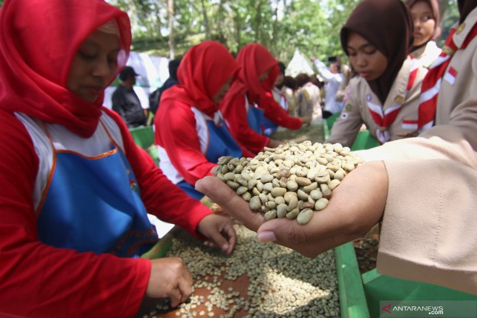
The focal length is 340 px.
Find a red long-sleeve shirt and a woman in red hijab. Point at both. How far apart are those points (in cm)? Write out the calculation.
Red long-sleeve shirt: pixel (183, 140), depth ≈ 161.4 cm
Woman in red hijab: pixel (196, 117), depth ≈ 172.5 cm
Difference in the image plane ≈ 13.3 cm
Depth difference = 172.5 − 161.4 = 11.1 cm
Straight-line distance = √(difference in the image plane² + depth difference²) = √(13.3² + 11.1²) = 17.3 cm
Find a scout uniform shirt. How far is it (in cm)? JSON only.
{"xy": [381, 114], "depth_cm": 154.0}
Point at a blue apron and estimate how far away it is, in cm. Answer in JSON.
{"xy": [95, 206], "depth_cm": 101.1}
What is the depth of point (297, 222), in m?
0.72
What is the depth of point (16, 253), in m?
0.78
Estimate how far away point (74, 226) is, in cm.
96.1
